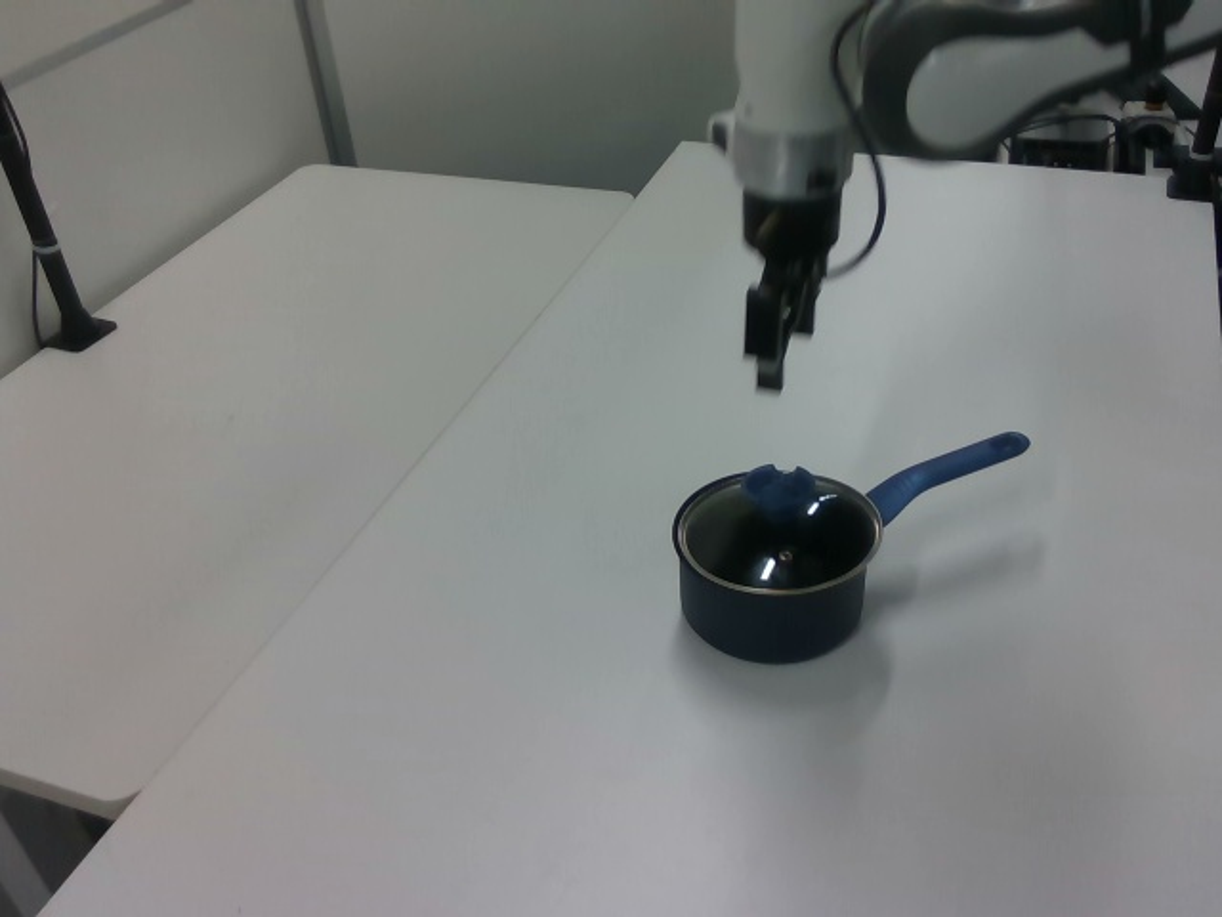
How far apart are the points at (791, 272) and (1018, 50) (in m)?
0.242
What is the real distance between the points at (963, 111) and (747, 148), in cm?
17.5
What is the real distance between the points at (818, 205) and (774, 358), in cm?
11.7
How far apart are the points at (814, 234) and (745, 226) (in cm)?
5.5
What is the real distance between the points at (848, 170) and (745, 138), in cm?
8.0
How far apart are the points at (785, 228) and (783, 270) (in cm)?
3.4
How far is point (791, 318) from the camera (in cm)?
89.9
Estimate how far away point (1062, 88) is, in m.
0.704
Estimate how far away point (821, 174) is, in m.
0.822
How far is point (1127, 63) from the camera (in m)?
0.699
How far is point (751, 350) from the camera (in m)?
0.890
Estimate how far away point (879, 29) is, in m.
0.739
